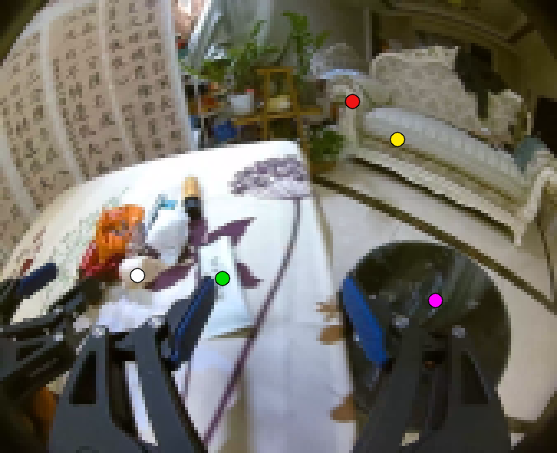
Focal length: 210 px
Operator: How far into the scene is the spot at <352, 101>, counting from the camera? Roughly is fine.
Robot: about 1242 mm
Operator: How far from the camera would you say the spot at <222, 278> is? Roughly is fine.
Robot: about 161 mm
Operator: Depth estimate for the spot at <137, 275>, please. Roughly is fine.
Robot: about 160 mm
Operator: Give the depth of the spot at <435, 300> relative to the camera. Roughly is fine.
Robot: about 244 mm
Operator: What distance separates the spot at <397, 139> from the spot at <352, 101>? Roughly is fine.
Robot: about 406 mm
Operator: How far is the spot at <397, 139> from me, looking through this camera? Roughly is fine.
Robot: about 1149 mm
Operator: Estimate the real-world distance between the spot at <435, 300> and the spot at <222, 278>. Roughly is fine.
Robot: about 298 mm
